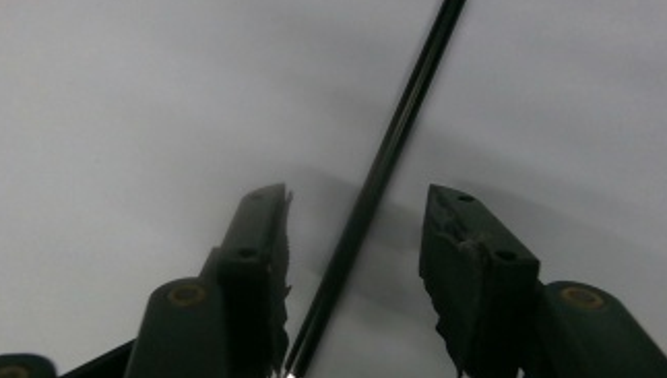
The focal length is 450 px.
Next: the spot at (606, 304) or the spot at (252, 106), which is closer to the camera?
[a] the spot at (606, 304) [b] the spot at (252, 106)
[a]

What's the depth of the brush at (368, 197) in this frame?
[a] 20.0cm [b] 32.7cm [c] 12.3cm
[c]

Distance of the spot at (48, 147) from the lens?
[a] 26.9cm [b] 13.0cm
[b]

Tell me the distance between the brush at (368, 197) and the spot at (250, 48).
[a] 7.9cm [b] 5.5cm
[b]

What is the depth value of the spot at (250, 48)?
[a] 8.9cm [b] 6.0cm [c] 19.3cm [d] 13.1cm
[d]

